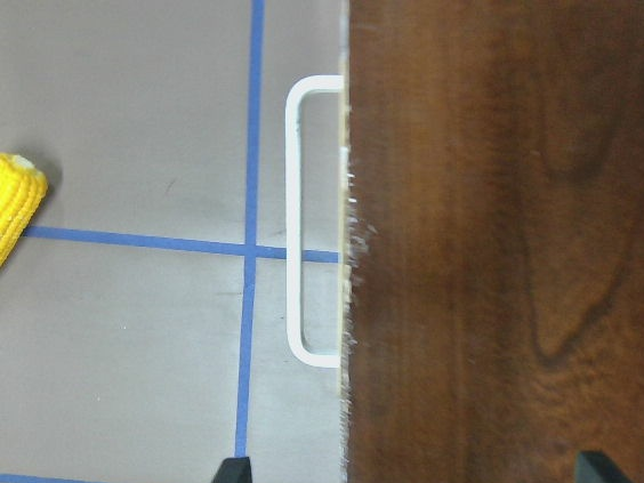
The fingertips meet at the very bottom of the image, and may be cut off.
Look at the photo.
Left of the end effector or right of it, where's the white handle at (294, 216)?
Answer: For the white handle at (294, 216), it's left.
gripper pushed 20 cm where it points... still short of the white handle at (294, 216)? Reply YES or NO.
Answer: YES
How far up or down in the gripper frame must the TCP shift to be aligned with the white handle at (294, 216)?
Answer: Target offset 7.5 cm up.
